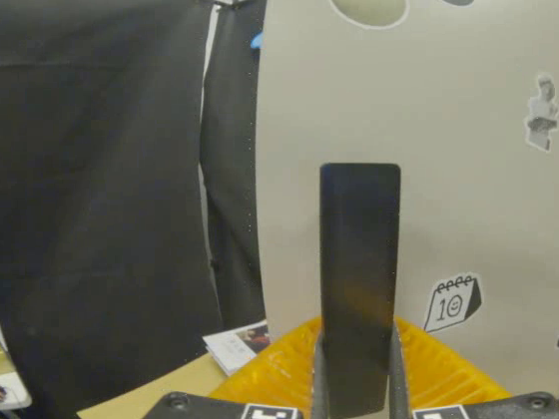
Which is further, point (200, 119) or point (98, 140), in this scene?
point (200, 119)

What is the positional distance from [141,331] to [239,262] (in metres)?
0.422

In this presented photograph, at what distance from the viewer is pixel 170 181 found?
0.978 metres

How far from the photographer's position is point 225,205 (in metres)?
0.997

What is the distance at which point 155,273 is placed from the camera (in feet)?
3.124

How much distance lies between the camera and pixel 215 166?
39.70 inches

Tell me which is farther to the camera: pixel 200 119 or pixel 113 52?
pixel 200 119

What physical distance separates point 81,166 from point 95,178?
0.059 m

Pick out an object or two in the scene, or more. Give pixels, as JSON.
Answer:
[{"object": "table", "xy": [146, 407]}, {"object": "shoe cabinet door", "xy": [447, 132]}, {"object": "orange mat", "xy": [441, 375]}]

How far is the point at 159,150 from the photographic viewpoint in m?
0.944

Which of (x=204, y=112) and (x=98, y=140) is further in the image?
(x=204, y=112)

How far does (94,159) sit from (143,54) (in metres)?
0.391

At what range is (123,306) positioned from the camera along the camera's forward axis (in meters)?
0.880

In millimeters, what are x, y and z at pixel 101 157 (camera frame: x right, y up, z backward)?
(-520, 162, -828)

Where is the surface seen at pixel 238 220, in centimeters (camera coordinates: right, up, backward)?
(-12.6, -3.9, -97.5)

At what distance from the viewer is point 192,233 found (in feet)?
3.388

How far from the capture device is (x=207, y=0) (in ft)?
3.087

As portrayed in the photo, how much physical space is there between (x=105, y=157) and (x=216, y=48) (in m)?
0.573
